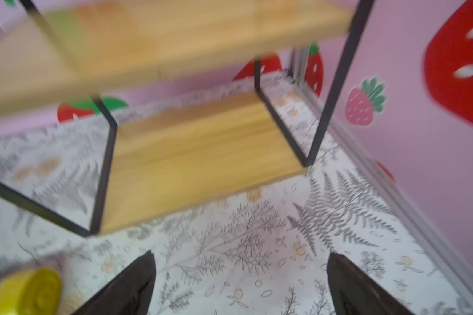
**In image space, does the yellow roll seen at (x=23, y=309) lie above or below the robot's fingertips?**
below

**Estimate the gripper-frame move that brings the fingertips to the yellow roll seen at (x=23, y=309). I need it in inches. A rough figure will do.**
8 inches to the left / 4 inches down / 1 inch forward

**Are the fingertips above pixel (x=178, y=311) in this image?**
yes

